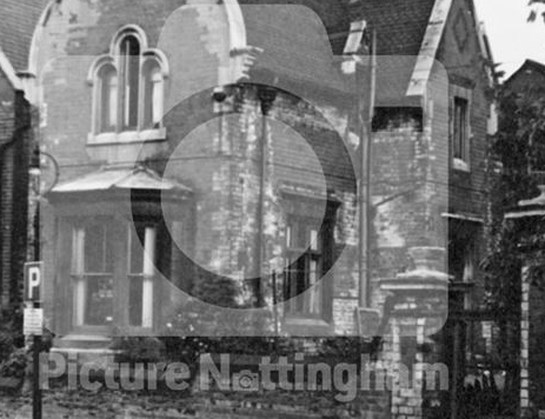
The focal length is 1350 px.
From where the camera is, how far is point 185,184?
24.4m

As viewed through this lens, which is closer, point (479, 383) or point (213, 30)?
point (479, 383)

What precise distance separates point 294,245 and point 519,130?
23.4 feet

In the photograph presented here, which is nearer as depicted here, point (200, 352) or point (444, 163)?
point (200, 352)

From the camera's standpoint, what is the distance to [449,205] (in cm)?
2754

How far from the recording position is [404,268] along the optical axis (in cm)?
2661

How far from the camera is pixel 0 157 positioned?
2771 cm

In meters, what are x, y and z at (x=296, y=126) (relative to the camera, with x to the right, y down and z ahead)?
(0.44, -1.57, 25.41)

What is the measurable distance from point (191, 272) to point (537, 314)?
933cm

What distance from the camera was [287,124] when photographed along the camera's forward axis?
25176 mm

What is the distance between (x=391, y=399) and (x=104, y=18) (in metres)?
12.0

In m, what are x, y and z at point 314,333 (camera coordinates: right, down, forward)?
(0.80, 2.34, 25.35)

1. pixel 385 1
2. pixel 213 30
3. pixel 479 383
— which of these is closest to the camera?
pixel 479 383

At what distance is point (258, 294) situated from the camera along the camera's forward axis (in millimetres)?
24102

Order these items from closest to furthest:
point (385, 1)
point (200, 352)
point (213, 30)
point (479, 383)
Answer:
point (479, 383) → point (200, 352) → point (213, 30) → point (385, 1)

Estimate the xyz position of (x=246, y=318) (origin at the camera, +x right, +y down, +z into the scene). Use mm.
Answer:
(-454, 1907, 23583)

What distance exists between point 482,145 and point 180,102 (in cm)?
751

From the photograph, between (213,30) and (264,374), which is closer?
(264,374)

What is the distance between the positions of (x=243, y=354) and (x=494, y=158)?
5.90 m

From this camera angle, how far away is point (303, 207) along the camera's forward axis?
2567 centimetres

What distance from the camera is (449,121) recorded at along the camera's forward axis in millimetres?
27732

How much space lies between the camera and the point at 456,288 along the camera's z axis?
17.4 meters

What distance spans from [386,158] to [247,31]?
4.21 meters
